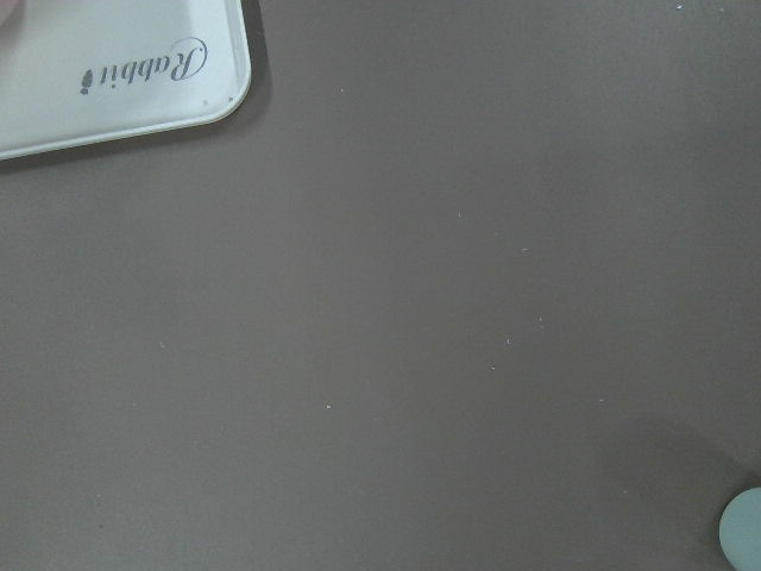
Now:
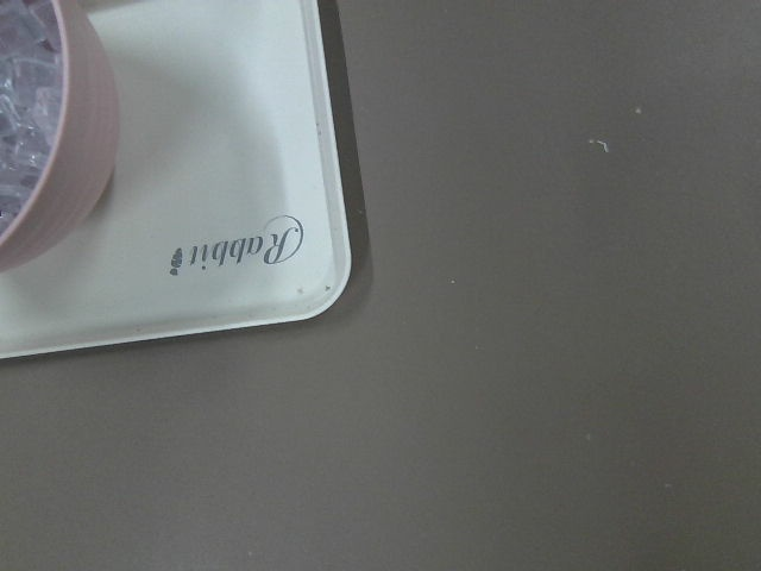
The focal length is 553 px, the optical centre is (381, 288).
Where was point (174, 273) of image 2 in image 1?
[84, 92]
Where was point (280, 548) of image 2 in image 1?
[192, 339]
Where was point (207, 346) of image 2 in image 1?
[118, 159]
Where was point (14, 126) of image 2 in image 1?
out of view
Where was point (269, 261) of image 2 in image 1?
[176, 77]
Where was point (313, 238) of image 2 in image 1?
[216, 56]
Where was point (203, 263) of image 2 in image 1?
[113, 82]
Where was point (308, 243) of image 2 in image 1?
[212, 60]
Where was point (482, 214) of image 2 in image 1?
[364, 33]
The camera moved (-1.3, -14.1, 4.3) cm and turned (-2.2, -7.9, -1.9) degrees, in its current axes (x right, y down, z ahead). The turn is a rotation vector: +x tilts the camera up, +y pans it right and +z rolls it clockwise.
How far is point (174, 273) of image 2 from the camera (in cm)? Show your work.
Same point in image 1: (84, 92)
Lens distortion: small
Corrected for the turn = (84, 92) rotated by (2.2, 7.9, 1.9) degrees = (179, 72)
Shift in y = 72 - 273 = -201 px
Pixels from centre = 72 - 288 = -216 px
Depth = (focal length × move down - pixels from centre × move ahead) / shift = (553 × (-14.1) - (-216) × 4.3) / (-201) = (-7797.3 - (-928.8)) / (-201) = -6868.5 / (-201) = 34.2 cm
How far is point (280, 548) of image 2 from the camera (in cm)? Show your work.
Same point in image 1: (192, 339)
Lens distortion: small
Corrected for the turn = (192, 339) rotated by (2.2, 7.9, 1.9) degrees = (273, 311)
Shift in y = 311 - 548 = -237 px
Pixels from centre = 311 - 288 = 23 px
Depth = (focal length × move down - pixels from centre × move ahead) / shift = (553 × (-14.1) - 23 × 4.3) / (-237) = (-7797.3 - 98.9) / (-237) = -7896.2 / (-237) = 33.3 cm
